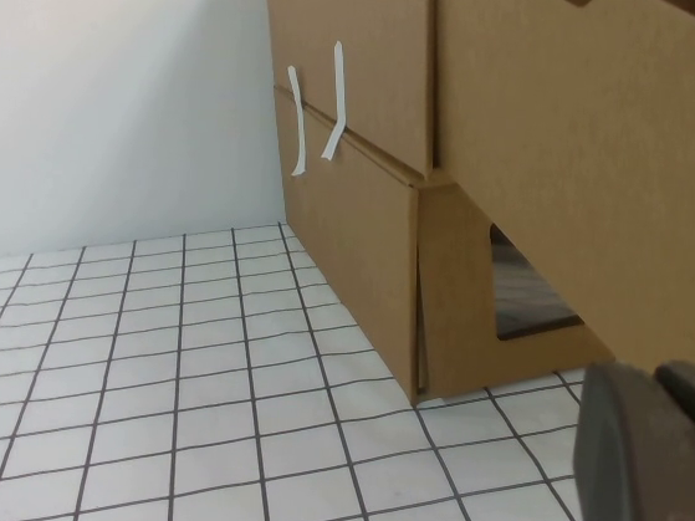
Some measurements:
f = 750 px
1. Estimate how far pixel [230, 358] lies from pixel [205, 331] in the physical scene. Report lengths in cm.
4.9 centimeters
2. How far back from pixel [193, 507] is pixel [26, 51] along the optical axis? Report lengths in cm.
26.6 centimeters
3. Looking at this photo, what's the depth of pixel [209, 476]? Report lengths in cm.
39.7 centimeters
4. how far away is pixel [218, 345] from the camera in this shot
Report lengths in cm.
52.9 centimeters
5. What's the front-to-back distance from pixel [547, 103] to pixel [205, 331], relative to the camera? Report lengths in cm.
27.7 centimeters
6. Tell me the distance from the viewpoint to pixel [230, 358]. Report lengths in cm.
50.9 centimeters
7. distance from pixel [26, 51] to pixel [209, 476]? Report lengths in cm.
42.7 centimeters
